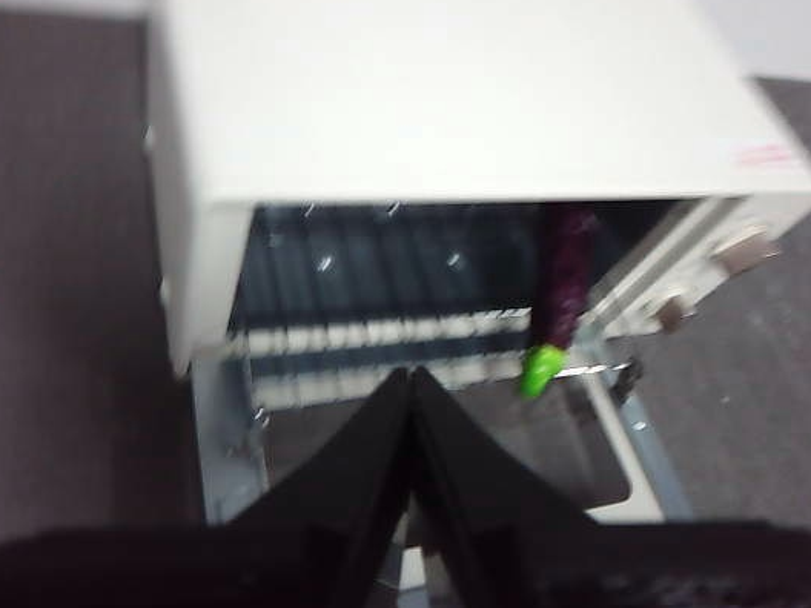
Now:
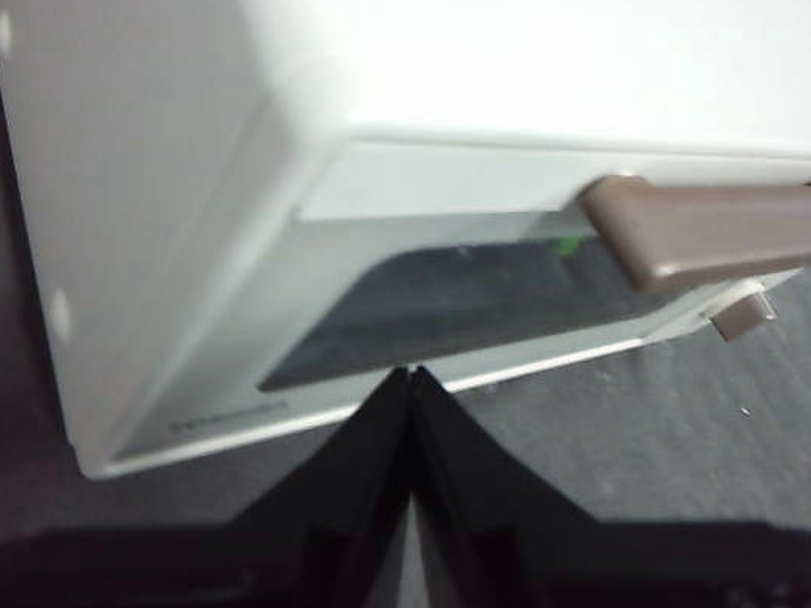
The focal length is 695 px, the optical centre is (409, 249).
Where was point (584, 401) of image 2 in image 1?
[556, 378]
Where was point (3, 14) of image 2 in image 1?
[150, 126]
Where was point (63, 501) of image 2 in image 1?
[172, 403]
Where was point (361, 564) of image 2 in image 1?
on the gripper
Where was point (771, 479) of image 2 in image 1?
[739, 456]
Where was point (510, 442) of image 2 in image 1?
[482, 401]
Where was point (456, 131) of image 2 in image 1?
[283, 197]
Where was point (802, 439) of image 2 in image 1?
[787, 429]
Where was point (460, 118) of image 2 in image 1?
[284, 191]
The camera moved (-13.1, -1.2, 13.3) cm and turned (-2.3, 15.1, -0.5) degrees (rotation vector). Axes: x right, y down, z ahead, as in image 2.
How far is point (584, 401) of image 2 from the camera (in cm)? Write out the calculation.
Match in image 1: (556, 378)
Lens distortion: small
Without the rotation = (556, 378) rotated by (2.3, -15.1, 0.5) degrees = (369, 347)
Shift in x = 369 - 584 = -215 px
Pixels from centre = 369 - 409 = -40 px
Depth = (focal length * move right - pixels from centre * move ahead) / shift = (695 * (-13.1) - (-40) * 13.3) / (-215) = (-9104.5 - (-532)) / (-215) = -8572.5 / (-215) = 39.9 cm
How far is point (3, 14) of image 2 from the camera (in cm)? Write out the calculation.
Match in image 1: (150, 126)
Lens distortion: small
Without the rotation = (150, 126) rotated by (2.3, -15.1, 0.5) degrees = (-90, 72)
Shift in x = -90 - 3 = -93 px
Pixels from centre = -90 - 409 = -499 px
Depth = (focal length * move right - pixels from centre * move ahead) / shift = (695 * (-13.1) - (-499) * 13.3) / (-93) = (-9104.5 - (-6636.7)) / (-93) = -2467.8 / (-93) = 26.5 cm
